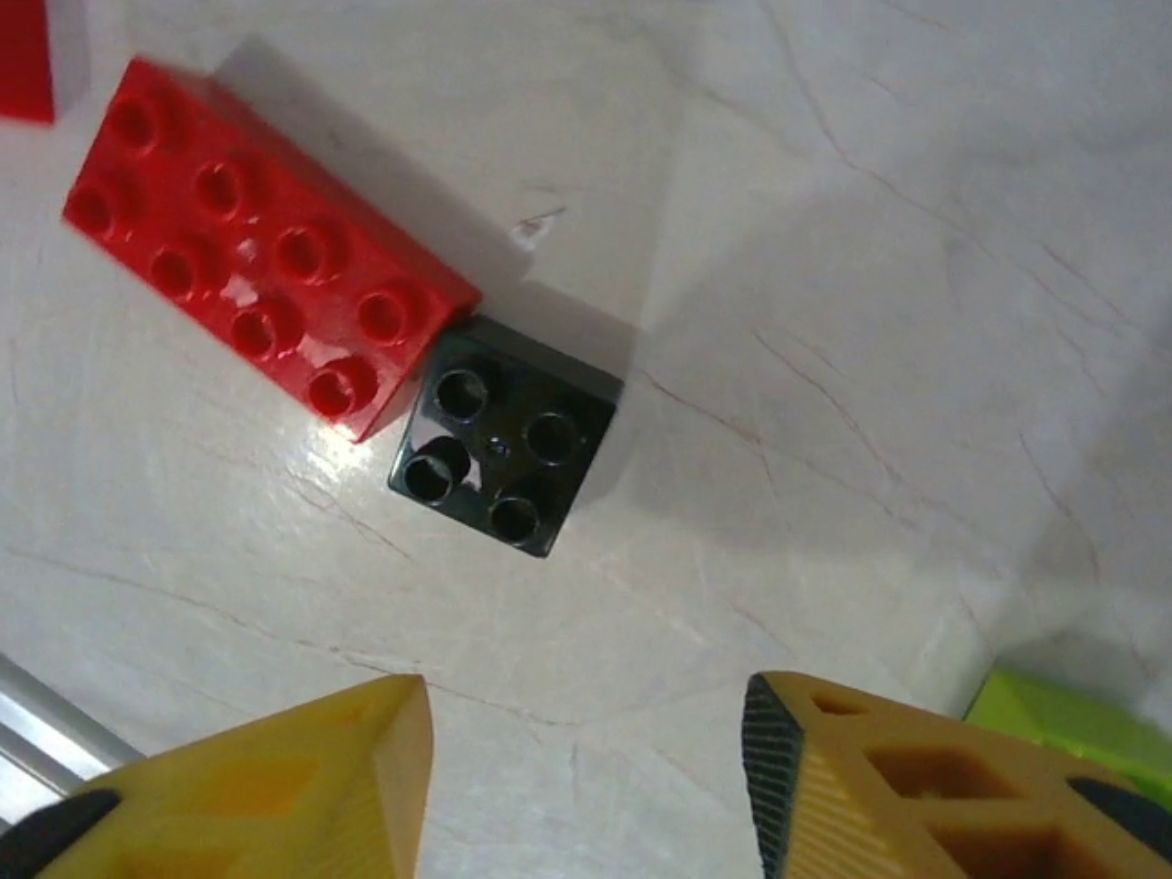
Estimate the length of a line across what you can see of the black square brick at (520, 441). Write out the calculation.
Real size ≈ 3.1 cm
Opposite edges: (419, 395), (585, 471)
Size in the image = √((585 − 419)² + (471 − 395)²) = 183 px
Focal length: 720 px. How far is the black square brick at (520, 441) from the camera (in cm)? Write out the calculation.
Depth = focal length × real size / size in the image = 720 × 3.1 / 183 = 12.2 cm
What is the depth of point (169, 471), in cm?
15.5
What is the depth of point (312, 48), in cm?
12.6
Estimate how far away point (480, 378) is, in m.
0.116
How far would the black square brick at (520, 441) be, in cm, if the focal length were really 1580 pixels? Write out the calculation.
Depth = focal length × real size / size in the image = 1580 × 3.1 / 183 = 26.8 cm
